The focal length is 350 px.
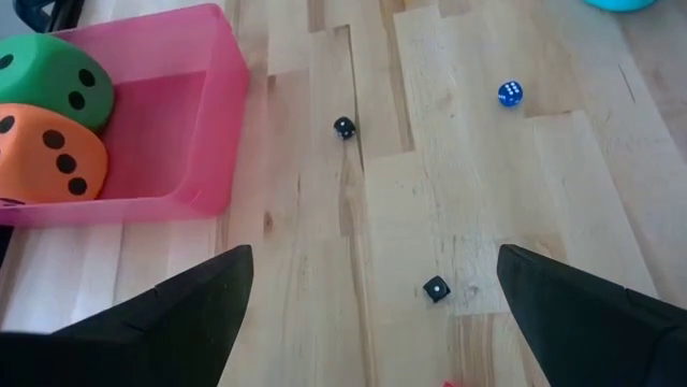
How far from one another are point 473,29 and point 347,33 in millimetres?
120

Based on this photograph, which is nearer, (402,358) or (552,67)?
(402,358)

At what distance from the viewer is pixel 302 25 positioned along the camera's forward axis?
363mm

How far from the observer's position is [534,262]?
0.090m

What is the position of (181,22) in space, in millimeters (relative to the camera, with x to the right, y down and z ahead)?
(-151, -160, 316)

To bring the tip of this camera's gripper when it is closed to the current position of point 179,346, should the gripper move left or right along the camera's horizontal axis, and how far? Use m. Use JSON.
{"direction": "left", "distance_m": 0.043}

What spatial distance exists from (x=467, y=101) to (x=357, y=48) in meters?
0.119

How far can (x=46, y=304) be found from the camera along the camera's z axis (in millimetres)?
306

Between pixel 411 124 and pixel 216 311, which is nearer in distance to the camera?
pixel 216 311

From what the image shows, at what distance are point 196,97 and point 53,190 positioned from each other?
15.1cm

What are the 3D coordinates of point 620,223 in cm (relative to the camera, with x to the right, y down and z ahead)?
(18.4, 1.7, 23.1)

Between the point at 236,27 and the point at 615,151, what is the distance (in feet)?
1.241

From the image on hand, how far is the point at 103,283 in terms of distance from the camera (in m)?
0.302

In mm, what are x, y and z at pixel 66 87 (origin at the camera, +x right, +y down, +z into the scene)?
(-264, -103, 324)

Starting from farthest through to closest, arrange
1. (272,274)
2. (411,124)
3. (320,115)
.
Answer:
(320,115)
(411,124)
(272,274)

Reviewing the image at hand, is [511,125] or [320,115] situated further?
[320,115]

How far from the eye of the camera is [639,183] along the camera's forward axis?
23.8 centimetres

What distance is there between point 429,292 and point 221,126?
212 millimetres

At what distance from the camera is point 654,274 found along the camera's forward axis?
0.710 ft

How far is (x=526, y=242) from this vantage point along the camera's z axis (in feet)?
0.786

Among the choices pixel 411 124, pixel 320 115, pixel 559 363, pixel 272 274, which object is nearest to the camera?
pixel 559 363

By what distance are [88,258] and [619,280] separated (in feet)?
1.382

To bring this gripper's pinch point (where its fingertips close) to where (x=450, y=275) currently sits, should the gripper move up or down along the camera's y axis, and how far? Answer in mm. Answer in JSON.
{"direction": "down", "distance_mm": 36}

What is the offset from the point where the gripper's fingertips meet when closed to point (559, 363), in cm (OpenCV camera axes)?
(4.1, 2.1, -2.8)

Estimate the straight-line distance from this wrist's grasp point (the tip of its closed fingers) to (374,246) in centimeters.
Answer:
15.4

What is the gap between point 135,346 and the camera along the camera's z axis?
5.6cm

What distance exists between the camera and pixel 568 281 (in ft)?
0.260
